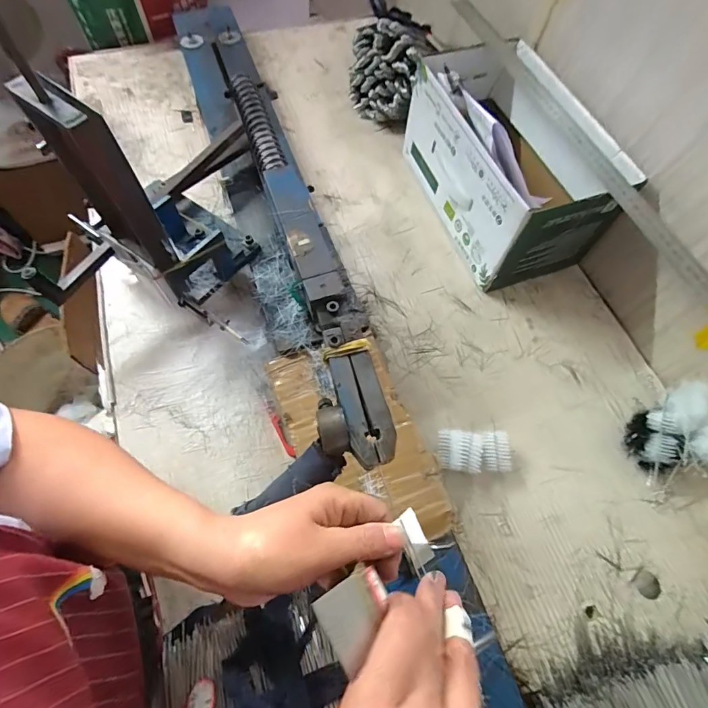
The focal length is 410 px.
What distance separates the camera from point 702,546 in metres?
0.413

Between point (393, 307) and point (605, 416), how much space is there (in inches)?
10.67

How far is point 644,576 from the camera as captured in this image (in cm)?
39.8

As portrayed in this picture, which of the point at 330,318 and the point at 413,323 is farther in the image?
the point at 413,323

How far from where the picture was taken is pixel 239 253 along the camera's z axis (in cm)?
46.0

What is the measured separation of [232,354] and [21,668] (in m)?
0.317

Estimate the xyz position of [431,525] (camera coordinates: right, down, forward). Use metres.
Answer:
(0.069, 0.151, 0.364)

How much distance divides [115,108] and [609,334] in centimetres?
80.4

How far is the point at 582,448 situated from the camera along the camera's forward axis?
1.465 ft

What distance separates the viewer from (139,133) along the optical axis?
0.629m

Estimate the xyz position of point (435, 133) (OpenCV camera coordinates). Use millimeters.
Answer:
(105, -284, 531)

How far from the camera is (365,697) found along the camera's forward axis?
18.8cm

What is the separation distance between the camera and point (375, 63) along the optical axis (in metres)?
0.609

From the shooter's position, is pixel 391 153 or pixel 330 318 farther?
pixel 391 153

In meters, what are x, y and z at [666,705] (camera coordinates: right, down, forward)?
(0.227, 0.255, 0.299)

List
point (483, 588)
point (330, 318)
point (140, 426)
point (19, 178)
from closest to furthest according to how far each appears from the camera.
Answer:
1. point (330, 318)
2. point (483, 588)
3. point (140, 426)
4. point (19, 178)

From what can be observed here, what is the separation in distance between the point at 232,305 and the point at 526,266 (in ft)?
1.184

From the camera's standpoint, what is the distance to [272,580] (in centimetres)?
24.3

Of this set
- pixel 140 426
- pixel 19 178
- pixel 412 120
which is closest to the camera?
pixel 140 426

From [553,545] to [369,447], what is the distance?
0.254 meters

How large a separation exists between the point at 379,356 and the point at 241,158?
316 millimetres

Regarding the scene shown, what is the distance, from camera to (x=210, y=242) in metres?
0.397

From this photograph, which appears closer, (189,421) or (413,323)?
(189,421)
